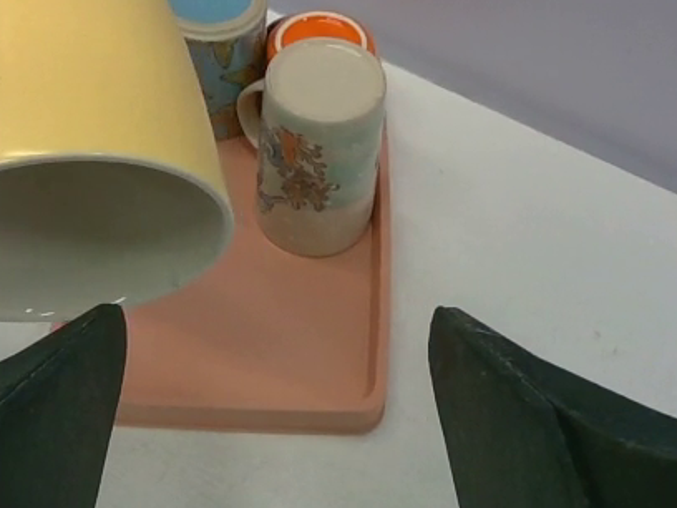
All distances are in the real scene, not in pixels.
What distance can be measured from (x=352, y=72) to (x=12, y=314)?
28.3 cm

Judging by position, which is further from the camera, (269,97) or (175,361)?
(175,361)

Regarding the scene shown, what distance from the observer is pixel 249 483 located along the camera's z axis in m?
0.420

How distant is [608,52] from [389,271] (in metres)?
0.263

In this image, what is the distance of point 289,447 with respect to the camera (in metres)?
0.435

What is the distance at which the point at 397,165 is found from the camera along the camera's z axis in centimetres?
56.2

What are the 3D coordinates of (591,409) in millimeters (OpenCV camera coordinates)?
(34, 21, 90)

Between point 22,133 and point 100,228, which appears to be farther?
point 100,228

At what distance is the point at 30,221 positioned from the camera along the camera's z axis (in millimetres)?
169

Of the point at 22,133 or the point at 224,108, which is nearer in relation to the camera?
the point at 22,133

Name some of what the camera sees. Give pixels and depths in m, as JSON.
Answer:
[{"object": "beige mug", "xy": [319, 160], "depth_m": 0.397}, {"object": "salmon tray", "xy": [276, 367], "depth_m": 0.447}, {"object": "yellow mug", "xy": [38, 92], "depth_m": 0.129}]

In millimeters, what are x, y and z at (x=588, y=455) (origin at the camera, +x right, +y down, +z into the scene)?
(29, 23, 77)

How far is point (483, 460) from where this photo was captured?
0.115m

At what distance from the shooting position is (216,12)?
44.9 cm

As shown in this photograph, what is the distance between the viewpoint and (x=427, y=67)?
64.6 cm

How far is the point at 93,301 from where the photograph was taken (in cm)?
17.4

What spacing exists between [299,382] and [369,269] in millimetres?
103

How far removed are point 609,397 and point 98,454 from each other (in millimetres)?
94
